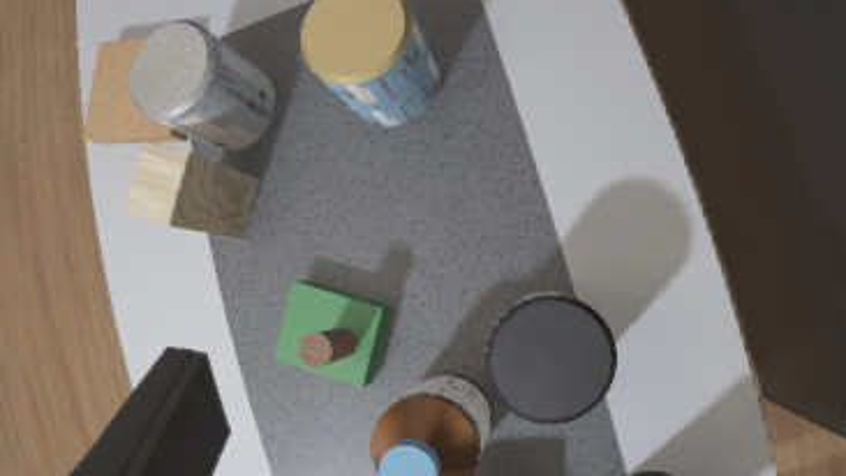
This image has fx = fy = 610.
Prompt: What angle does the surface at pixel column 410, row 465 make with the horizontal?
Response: 0°

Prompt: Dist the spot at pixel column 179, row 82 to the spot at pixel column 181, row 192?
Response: 76 mm

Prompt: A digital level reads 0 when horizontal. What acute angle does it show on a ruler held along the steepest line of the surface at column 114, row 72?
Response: 0°

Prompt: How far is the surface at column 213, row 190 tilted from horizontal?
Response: 90°

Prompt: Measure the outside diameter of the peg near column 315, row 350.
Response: 22 mm

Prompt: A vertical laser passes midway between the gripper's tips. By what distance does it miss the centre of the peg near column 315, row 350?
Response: 144 mm

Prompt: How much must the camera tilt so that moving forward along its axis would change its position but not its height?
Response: 78°

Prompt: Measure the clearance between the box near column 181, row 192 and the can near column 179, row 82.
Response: 16 mm

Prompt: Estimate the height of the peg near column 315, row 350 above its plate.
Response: 56 mm

